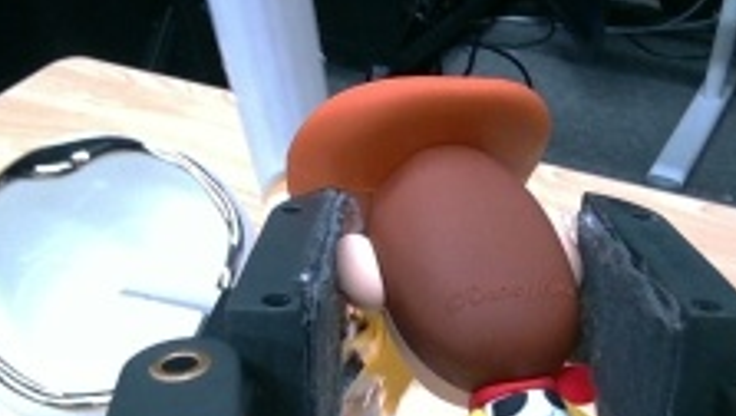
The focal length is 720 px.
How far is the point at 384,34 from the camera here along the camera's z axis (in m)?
1.68

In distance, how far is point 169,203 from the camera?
34.6cm

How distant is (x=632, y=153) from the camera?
150.8 cm

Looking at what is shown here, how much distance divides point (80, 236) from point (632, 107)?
1502 mm

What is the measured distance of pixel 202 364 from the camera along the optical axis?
0.231 feet

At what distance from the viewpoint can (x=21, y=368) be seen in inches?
12.71

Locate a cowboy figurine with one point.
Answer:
(473, 278)

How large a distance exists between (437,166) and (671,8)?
2056 mm

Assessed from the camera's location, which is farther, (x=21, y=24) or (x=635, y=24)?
(x=635, y=24)

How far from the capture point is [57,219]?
34.3 cm

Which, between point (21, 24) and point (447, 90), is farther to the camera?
point (21, 24)

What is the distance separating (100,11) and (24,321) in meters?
1.21

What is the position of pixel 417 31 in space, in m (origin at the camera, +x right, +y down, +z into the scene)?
(0.124, -0.431, 1.764)

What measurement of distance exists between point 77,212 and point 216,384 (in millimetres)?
306

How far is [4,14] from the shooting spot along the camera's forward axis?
4.176 ft

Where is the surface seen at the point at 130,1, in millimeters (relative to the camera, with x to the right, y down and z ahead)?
(-471, -411, 1462)

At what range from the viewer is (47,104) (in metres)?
0.62

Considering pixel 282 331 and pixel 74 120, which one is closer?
pixel 282 331
